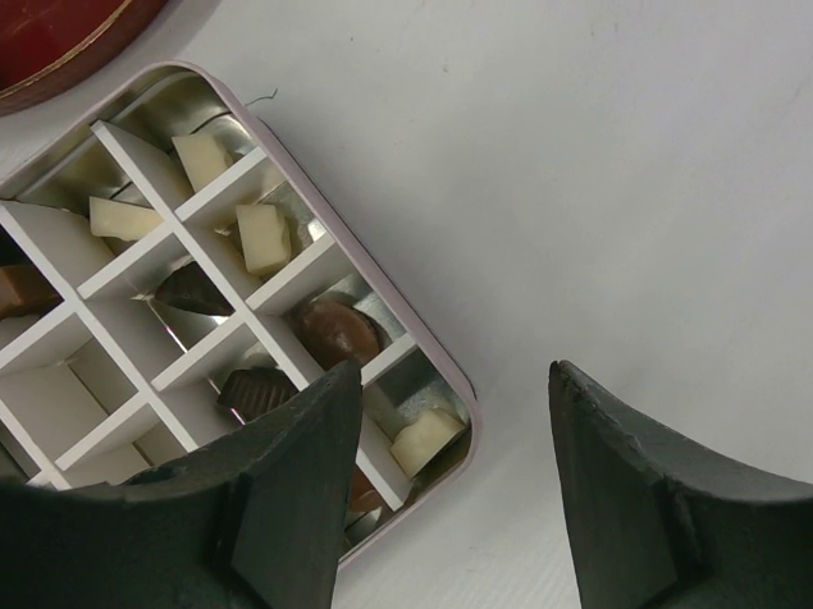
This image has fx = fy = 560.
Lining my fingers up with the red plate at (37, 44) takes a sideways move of 19 cm to the left.
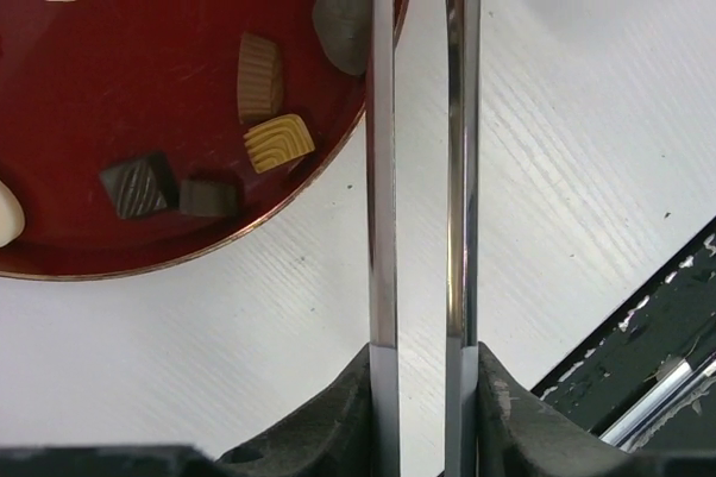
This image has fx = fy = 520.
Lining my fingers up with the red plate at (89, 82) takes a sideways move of 15 cm to the left.
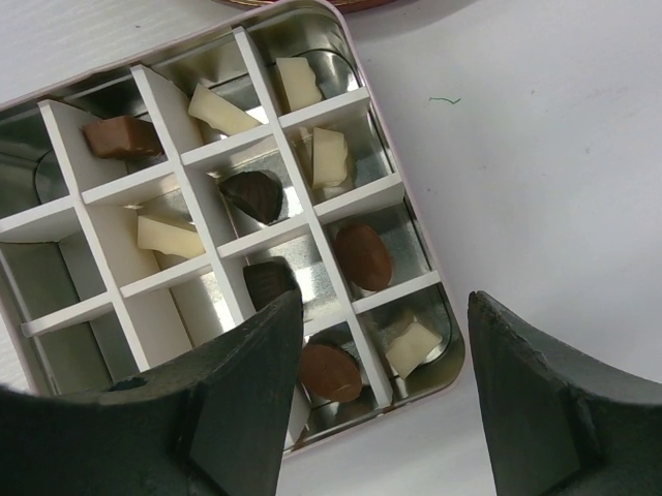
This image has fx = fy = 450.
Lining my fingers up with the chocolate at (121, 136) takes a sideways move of 12 cm to the left.
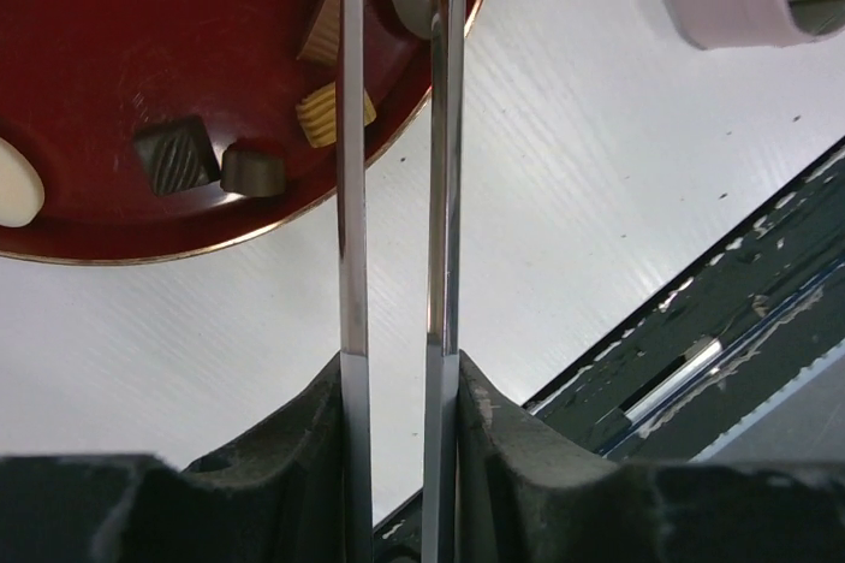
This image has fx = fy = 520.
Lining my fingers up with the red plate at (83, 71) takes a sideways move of 12 cm to the left.
